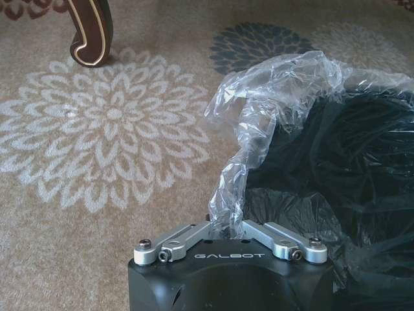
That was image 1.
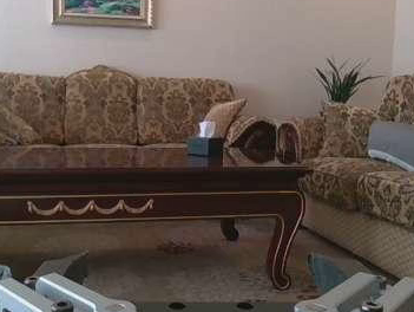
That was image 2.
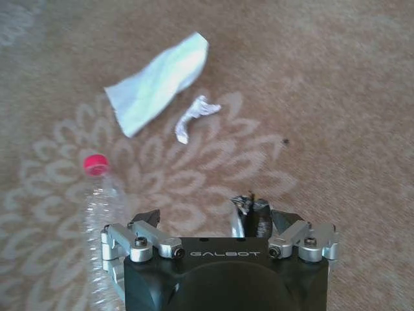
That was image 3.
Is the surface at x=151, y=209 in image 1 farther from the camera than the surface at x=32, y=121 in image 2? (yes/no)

no

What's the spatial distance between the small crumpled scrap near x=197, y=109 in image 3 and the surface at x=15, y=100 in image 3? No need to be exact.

~370 mm

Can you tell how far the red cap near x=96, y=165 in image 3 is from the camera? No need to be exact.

~338 mm

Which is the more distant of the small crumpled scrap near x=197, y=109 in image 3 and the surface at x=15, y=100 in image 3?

the surface at x=15, y=100 in image 3

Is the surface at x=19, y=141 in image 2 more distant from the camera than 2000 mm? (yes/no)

yes

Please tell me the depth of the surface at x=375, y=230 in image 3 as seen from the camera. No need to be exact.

~284 mm

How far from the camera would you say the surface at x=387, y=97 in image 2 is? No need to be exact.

~2884 mm

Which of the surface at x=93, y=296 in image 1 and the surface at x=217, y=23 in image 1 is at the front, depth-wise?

the surface at x=93, y=296 in image 1

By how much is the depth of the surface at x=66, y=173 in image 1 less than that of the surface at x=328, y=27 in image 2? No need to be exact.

3575 mm

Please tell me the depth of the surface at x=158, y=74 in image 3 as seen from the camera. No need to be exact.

~388 mm

